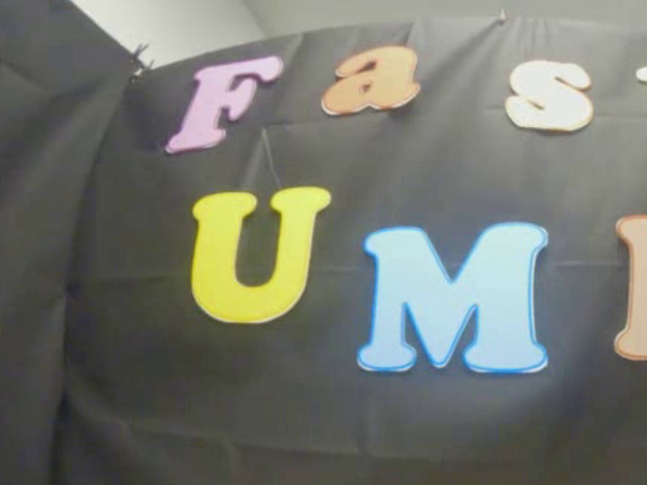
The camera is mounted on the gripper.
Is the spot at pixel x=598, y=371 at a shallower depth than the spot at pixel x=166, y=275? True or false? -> True
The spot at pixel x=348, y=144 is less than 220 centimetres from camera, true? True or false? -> True
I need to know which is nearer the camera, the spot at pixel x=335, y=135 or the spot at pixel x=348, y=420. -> Looks like the spot at pixel x=348, y=420.
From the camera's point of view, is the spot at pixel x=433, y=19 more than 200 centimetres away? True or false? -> False
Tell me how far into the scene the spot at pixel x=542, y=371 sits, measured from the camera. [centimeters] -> About 70.6 centimetres.
